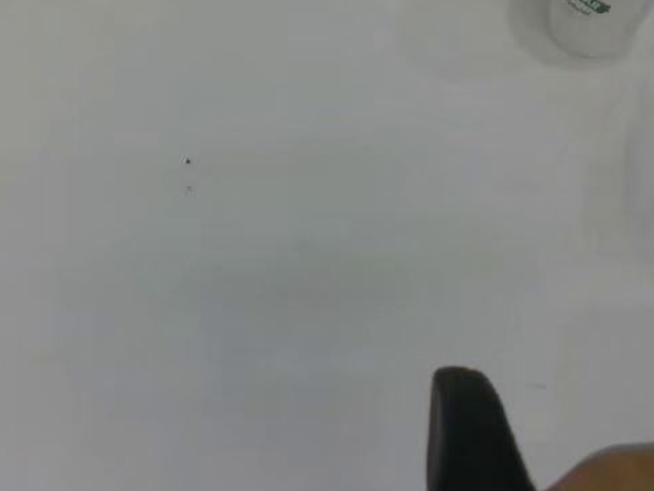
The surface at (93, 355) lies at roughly 51 cm from the camera.
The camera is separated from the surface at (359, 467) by 47 cm.
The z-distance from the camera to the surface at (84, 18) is 62 cm.
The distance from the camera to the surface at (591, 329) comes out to 50 cm.
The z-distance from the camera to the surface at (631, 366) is 49 cm.
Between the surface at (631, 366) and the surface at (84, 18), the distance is 45 cm.
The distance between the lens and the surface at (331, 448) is 48 cm.
